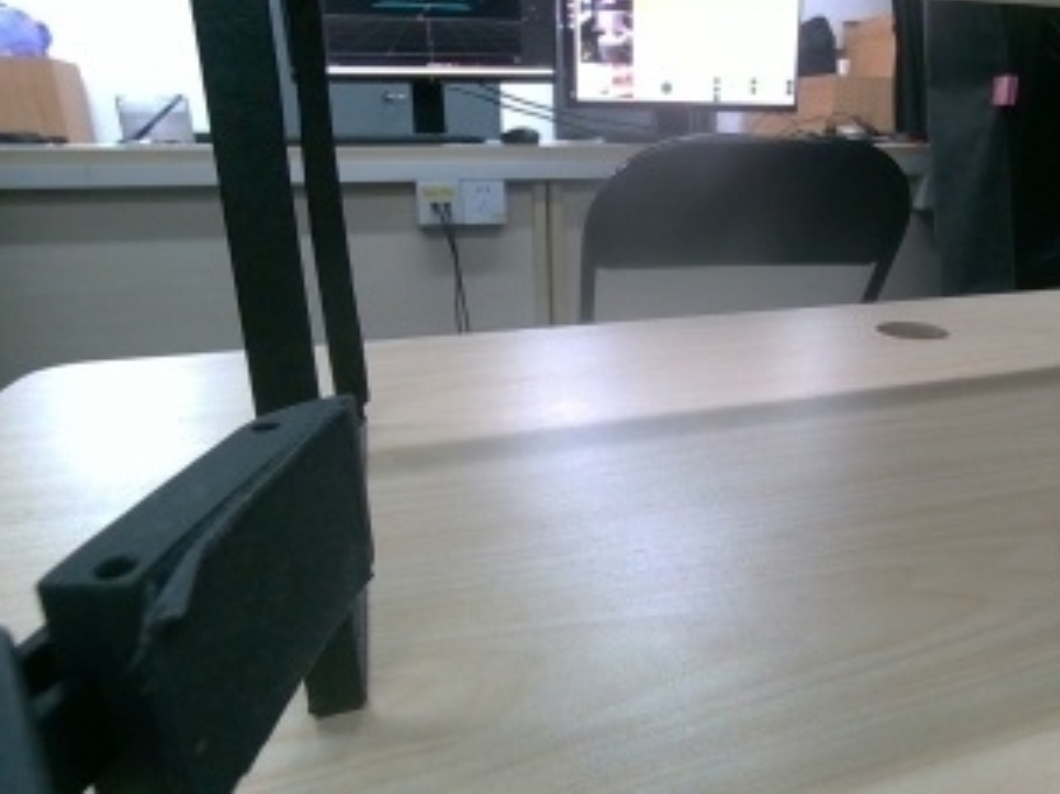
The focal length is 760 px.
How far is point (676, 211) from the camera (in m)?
0.95
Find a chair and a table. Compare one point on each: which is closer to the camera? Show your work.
Chair: at (746, 218), depth ~ 97.6 cm
Table: at (687, 533), depth ~ 26.9 cm
Compare the depths: 26.9 < 97.6
Answer: table
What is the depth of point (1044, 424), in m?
0.37
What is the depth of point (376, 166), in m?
1.40
